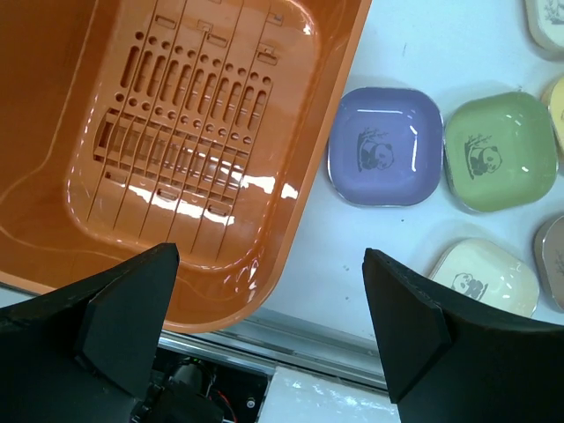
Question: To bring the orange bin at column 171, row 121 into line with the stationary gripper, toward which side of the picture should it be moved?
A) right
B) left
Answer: A

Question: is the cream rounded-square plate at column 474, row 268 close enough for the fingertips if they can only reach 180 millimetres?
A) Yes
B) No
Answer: B

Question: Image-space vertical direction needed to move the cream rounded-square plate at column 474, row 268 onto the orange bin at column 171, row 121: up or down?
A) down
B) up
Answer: B

